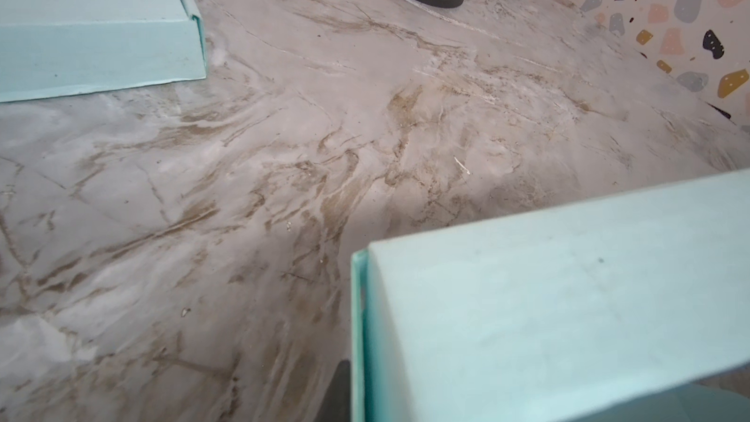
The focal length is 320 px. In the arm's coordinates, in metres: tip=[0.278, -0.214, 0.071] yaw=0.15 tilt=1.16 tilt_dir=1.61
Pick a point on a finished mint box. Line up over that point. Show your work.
Finished mint box: at (538, 329)
Where the gripper would land: (368, 383)
Error right in the image ≈ 0.020 m
Error up in the image ≈ -0.001 m
Image right, in the arm's axes = (cos(yaw), sin(yaw)) = (cos(0.15), sin(0.15)) = (0.989, 0.149)
Image up, in the arm's axes = (-sin(yaw), cos(yaw)) = (-0.149, 0.989)
Move = error right × image right + error up × image up = 0.020 × (0.989, 0.149) + (-0.001) × (-0.149, 0.989) = (0.020, 0.002) m
Goal = tip + move = (0.278, -0.214) + (0.020, 0.002) = (0.298, -0.212) m
Length of the move = √(0.020² + 0.002²) = 0.02010 m
Lined up to begin with (within 0.02 m)? 0.02010 ≥ 0.02, so no
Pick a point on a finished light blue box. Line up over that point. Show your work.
Finished light blue box: at (55, 15)
Where the gripper would land: (368, 383)
Error right in the image ≈ -0.175 m
Error up in the image ≈ 0.166 m
Image right, in the arm's axes = (cos(yaw), sin(yaw)) = (cos(0.15), sin(0.15)) = (0.989, 0.149)
Image up, in the arm's axes = (-sin(yaw), cos(yaw)) = (-0.149, 0.989)
Move = error right × image right + error up × image up = -0.175 × (0.989, 0.149) + 0.166 × (-0.149, 0.989) = (-0.198, 0.138) m
Goal = tip + move = (0.278, -0.214) + (-0.198, 0.138) = (0.080, -0.076) m
Length of the move = √((-0.198)² + 0.138²) = 0.241 m
Lined up to begin with (within 0.02 m)? 0.241 ≥ 0.02, so no
